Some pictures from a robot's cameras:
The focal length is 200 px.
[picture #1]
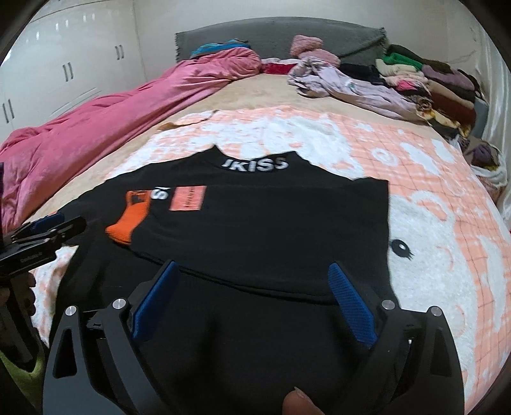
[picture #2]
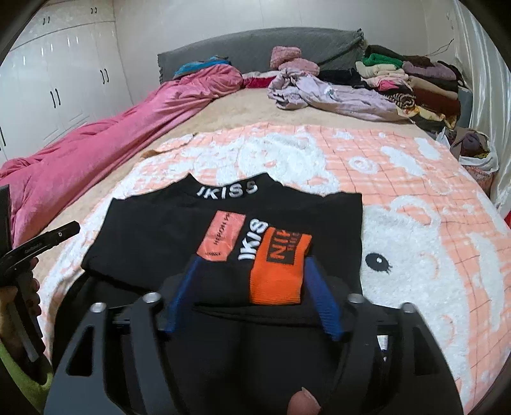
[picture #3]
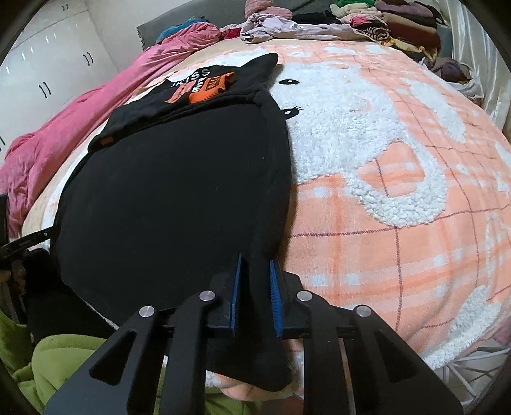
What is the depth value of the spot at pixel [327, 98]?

~187 mm

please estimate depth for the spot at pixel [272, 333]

~88 mm

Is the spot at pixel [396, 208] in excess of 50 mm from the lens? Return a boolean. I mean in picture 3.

true

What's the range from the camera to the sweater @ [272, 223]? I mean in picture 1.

~213 mm

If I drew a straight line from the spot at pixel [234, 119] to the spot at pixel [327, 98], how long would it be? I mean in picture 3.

~109 mm

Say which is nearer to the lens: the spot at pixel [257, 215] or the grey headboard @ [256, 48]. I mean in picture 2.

the spot at pixel [257, 215]

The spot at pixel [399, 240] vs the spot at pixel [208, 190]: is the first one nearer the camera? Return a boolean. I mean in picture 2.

true

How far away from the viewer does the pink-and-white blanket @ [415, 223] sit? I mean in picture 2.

~213 mm

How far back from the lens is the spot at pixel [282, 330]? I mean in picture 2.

~150 mm

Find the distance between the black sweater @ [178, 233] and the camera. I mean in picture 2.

~240 mm

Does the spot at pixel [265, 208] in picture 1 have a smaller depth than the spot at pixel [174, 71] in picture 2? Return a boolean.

true

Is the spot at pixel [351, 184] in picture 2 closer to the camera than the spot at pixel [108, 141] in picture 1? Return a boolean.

true

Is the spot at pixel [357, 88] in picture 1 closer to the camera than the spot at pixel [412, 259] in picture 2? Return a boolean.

false

